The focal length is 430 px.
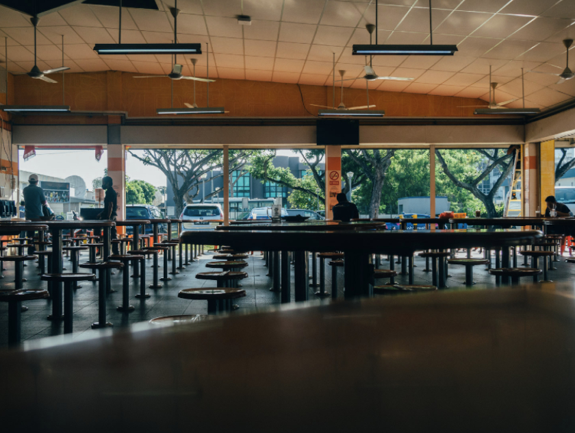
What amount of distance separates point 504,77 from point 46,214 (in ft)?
27.4

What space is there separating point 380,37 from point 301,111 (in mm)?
3054

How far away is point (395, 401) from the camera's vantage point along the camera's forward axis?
0.32 meters

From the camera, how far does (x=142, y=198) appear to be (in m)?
22.7

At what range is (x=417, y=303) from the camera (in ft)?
2.06

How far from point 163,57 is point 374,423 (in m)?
8.53

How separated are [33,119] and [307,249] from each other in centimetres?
965

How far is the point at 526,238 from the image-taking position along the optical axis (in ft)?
4.22

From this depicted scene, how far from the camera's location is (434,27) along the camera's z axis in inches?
235

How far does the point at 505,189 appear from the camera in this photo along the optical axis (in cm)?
1127

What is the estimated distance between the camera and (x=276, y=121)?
30.3 ft

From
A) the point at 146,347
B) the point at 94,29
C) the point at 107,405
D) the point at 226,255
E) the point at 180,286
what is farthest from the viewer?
the point at 94,29

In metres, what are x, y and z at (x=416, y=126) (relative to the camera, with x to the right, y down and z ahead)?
(2.83, -1.98, 9.41)

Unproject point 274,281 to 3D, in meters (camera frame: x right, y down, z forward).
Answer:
(-0.14, 0.70, 4.61)

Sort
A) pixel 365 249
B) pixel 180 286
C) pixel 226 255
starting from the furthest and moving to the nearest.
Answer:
pixel 180 286
pixel 226 255
pixel 365 249

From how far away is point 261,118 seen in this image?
916cm

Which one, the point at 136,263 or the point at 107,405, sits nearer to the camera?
the point at 107,405

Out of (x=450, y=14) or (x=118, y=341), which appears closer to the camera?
(x=118, y=341)

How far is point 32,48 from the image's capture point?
24.8 feet

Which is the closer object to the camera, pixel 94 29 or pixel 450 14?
pixel 450 14

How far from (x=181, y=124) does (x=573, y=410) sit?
30.7 feet

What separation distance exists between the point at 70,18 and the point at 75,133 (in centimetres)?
305

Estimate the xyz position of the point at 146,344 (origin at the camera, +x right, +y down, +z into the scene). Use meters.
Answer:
(-0.13, 0.12, 0.40)
